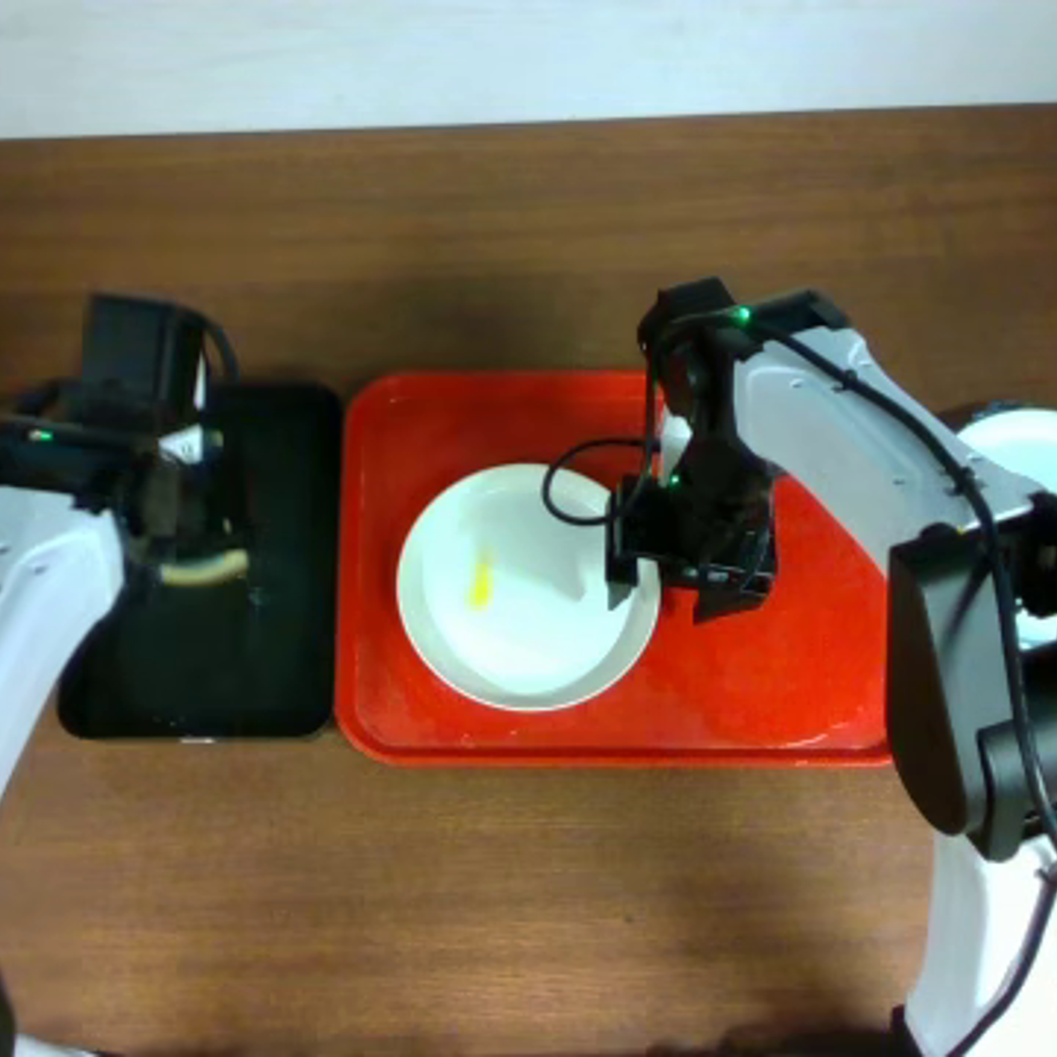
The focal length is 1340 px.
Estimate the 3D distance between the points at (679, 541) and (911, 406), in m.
0.233
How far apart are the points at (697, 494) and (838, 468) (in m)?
0.184
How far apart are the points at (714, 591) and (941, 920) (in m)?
0.262
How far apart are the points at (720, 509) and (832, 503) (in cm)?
16.7
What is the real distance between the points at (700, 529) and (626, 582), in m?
0.063
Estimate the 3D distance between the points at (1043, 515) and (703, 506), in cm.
27.3
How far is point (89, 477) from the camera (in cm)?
57.1
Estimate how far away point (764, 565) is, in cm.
83.3
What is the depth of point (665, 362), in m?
0.803
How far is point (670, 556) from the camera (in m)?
0.824
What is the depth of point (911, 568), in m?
0.510
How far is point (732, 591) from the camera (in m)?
0.839
